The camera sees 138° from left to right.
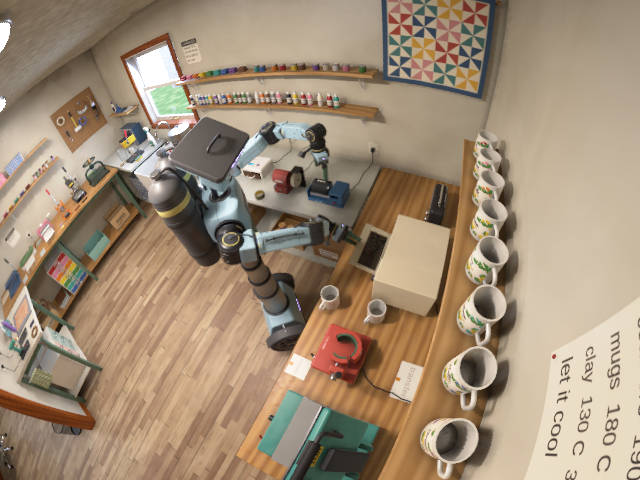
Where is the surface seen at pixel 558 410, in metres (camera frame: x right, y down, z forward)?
(0.301, 0.215, 0.186)

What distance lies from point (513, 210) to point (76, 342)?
4.039 metres

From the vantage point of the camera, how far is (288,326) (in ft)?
5.957

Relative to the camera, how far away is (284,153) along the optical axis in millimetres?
2066

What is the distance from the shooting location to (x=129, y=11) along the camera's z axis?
3.811 feet

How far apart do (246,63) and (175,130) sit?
90.0 cm

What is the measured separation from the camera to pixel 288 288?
6.604 feet

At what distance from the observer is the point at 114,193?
3.047m

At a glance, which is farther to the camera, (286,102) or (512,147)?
(286,102)

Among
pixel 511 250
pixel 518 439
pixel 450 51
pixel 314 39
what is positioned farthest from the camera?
pixel 314 39

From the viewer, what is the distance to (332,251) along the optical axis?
2158 millimetres

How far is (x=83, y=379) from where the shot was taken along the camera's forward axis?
1.673 m

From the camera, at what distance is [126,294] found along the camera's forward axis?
8.069 feet

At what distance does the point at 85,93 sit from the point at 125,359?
3246 millimetres

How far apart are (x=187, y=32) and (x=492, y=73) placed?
7.021ft

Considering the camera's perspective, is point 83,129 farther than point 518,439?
Yes

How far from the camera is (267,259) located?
255.5cm

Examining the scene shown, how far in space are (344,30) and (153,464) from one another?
3.467 m

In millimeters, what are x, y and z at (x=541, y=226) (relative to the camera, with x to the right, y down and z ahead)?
(464, -28, 420)

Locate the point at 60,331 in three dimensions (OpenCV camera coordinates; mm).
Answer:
(-3200, 1128, 2010)

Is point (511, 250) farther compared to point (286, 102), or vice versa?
point (286, 102)

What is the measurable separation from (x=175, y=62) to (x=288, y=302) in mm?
2259

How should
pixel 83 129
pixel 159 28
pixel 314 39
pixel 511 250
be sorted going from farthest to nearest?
pixel 83 129 → pixel 159 28 → pixel 314 39 → pixel 511 250
